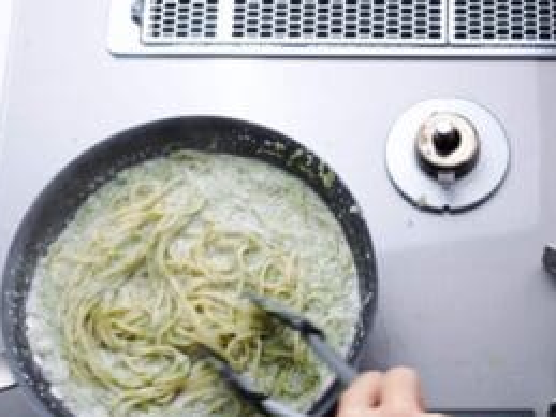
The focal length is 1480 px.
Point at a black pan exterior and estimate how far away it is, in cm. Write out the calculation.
Location: (108, 168)
Edge pixels: (18, 379), (310, 151)
Apparent span = √((310 − 18)² + (379 − 151)²) = 370 px
True span ≈ 24.8 cm
Depth = focal length × true span ÷ apparent span = 1480 × 24.8 ÷ 370 = 99.2 cm
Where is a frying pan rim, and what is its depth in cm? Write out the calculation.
Location: (39, 381)
Edge pixels: (26, 398), (357, 200)
Apparent span = √((357 − 26)² + (398 − 200)²) = 386 px
True span ≈ 24.4 cm
Depth = focal length × true span ÷ apparent span = 1480 × 24.4 ÷ 386 = 93.6 cm
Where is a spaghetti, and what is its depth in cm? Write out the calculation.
Location: (187, 297)
Edge pixels: (54, 392), (325, 207)
Apparent span = √((325 − 54)² + (392 − 207)²) = 328 px
True span ≈ 21.9 cm
Depth = focal length × true span ÷ apparent span = 1480 × 21.9 ÷ 328 = 98.8 cm
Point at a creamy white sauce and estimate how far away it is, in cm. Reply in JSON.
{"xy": [228, 209], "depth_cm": 101.8}
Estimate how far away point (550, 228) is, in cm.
106.0
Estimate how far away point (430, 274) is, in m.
1.051
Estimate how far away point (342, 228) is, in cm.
100.0
